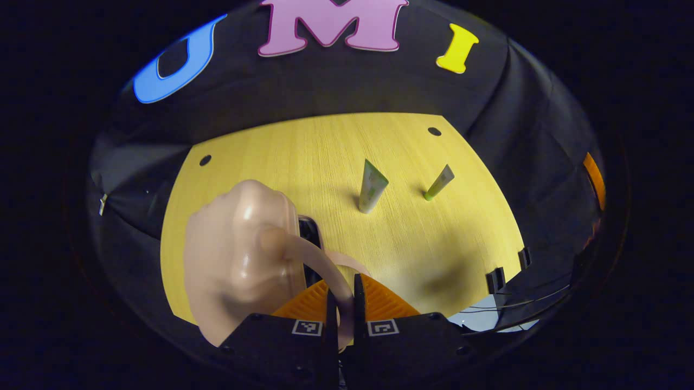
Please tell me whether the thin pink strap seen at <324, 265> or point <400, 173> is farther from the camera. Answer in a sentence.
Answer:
Of the thin pink strap seen at <324, 265> and point <400, 173>, the more remote from the camera is point <400, 173>.
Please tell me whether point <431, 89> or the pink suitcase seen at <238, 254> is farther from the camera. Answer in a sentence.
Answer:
Of point <431, 89> and the pink suitcase seen at <238, 254>, the more remote from the camera is point <431, 89>.
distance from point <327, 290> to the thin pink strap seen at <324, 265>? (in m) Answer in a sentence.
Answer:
The estimated distance from the thin pink strap seen at <324, 265> to point <327, 290> is 0.020 metres.
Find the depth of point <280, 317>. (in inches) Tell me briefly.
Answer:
The depth of point <280, 317> is 2.4 inches.
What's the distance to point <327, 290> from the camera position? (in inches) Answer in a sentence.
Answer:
In this image, the depth of point <327, 290> is roughly 4.1 inches.
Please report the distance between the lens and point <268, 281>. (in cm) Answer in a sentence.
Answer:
Seen from the camera, point <268, 281> lies at a depth of 11.6 centimetres.
